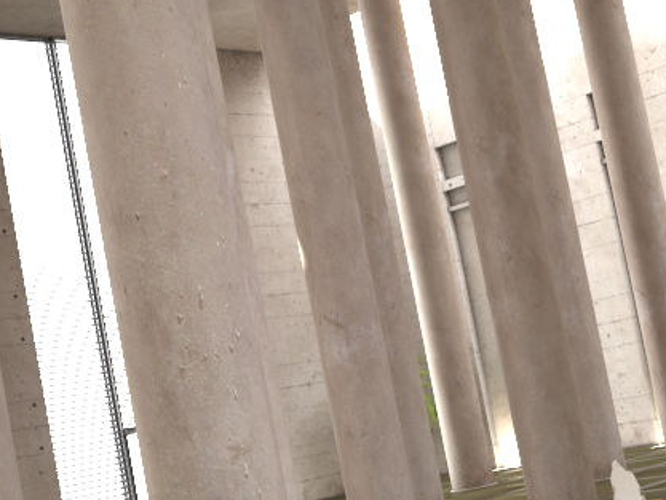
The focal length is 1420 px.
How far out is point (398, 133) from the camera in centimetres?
2651

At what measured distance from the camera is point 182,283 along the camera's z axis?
315 inches

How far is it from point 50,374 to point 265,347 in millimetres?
14105

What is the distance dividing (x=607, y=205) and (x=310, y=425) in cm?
829

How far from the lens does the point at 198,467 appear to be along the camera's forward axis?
787 cm

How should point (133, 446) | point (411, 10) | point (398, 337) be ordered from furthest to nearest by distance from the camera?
1. point (411, 10)
2. point (133, 446)
3. point (398, 337)

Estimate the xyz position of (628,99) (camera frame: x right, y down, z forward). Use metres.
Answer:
(4.80, -2.43, 23.16)

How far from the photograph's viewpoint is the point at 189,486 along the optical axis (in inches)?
310

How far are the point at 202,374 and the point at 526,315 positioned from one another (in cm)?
892

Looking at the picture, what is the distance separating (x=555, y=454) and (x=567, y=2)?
51.6 feet

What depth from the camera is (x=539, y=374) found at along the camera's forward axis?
16265 millimetres

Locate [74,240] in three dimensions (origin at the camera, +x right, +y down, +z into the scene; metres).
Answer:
(-5.24, -0.19, 28.73)

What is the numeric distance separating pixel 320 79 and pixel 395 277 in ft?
14.5

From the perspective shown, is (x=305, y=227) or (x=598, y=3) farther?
(x=598, y=3)

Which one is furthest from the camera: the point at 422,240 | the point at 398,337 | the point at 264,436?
the point at 422,240

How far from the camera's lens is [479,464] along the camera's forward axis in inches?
1014

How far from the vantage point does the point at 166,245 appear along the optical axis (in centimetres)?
802

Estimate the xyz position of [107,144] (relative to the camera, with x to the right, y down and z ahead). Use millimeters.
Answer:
(-1294, -603, 8173)

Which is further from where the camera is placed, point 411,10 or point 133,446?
point 411,10

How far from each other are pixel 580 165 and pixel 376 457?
577 inches

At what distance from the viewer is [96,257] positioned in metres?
28.7

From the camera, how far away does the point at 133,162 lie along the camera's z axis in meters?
8.09

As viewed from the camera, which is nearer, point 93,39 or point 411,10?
point 93,39
